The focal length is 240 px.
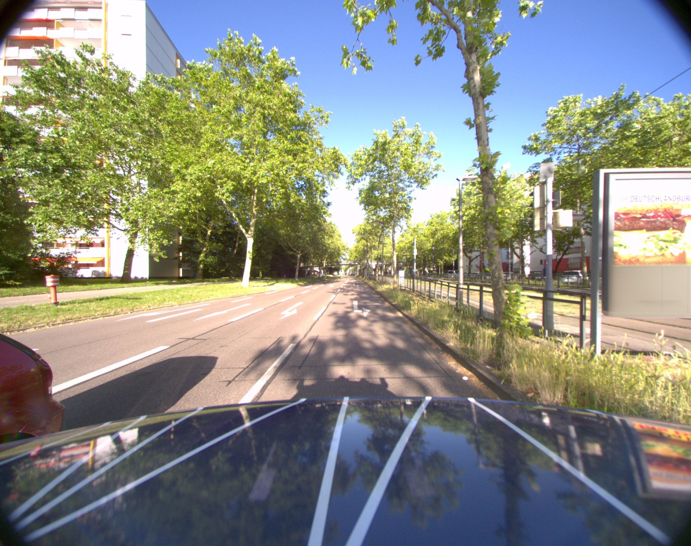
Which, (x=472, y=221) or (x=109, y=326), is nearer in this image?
(x=109, y=326)

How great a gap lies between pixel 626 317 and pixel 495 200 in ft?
7.84

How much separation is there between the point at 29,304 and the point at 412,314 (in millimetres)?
16525

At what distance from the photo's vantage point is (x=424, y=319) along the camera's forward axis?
6.95 m

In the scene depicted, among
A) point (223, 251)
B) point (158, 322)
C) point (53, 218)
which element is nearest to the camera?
point (158, 322)

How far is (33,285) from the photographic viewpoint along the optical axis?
14706 mm

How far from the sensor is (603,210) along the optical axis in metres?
3.19

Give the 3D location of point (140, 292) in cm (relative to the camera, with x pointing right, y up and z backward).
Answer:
(-1348, -107, -1582)

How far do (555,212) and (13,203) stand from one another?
25.5m

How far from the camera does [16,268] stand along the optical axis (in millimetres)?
14214

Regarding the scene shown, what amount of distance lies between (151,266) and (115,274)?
186 inches

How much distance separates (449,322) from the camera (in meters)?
6.84

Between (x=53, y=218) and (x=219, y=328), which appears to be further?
(x=53, y=218)

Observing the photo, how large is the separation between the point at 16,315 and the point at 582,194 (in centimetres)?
3014

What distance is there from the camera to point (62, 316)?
354 inches

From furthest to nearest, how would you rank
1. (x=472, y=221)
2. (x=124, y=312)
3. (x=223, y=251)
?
(x=223, y=251)
(x=472, y=221)
(x=124, y=312)

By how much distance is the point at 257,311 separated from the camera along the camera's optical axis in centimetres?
1151

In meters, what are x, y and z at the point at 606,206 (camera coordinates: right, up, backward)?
(3.39, 0.91, -3.17)

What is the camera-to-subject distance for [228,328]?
8.01 meters

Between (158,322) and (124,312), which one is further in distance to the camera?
(124,312)

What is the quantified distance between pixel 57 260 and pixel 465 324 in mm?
26074

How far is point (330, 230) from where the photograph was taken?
40191 mm

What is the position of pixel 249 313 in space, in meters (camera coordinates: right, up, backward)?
(-4.40, -1.71, -10.97)
